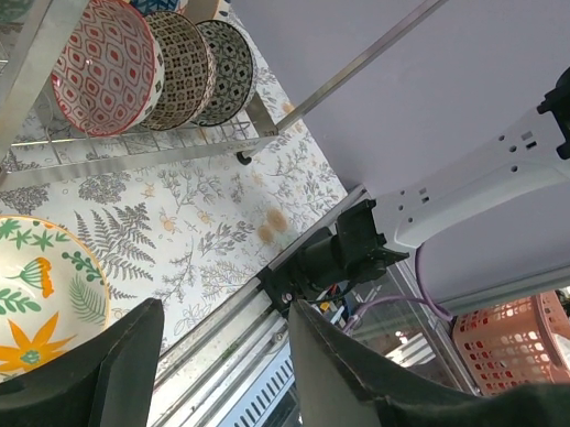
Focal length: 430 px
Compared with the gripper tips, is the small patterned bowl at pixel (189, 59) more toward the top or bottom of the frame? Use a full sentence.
The small patterned bowl at pixel (189, 59) is closer to the top edge than the gripper tips.
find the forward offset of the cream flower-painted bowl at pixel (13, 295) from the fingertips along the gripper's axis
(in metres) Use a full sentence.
Along the tool axis, the cream flower-painted bowl at pixel (13, 295) sits beyond the tool tip by 0.103 m.
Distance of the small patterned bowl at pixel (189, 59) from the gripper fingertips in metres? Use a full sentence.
The gap from the gripper tips to the small patterned bowl at pixel (189, 59) is around 0.333 m.
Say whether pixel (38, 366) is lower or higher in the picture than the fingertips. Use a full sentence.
Pixel (38, 366) is lower in the picture.
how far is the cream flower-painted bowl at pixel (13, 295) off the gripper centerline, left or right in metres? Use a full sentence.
Centering the tool tip on the cream flower-painted bowl at pixel (13, 295) calls for a sideways translation of 0.165 m left.
